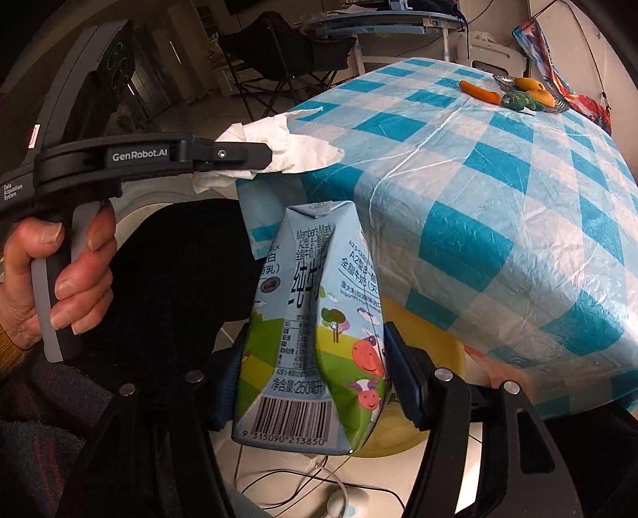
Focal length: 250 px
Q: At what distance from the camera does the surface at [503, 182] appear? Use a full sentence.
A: The surface at [503, 182] appears at a camera distance of 13.0 centimeters.
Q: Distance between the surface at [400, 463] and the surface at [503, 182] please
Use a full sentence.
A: Between the surface at [400, 463] and the surface at [503, 182], the distance is 50.0 centimeters.
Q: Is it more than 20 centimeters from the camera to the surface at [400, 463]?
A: yes
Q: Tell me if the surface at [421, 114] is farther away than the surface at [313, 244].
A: yes
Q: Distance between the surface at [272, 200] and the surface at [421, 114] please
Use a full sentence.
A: Measured in 3D, the distance from the surface at [272, 200] to the surface at [421, 114] is 19.0 centimeters.
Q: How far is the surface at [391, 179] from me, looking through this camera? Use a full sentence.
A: In camera coordinates, the surface at [391, 179] has a depth of 14.9 centimeters.
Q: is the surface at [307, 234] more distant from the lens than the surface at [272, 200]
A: no
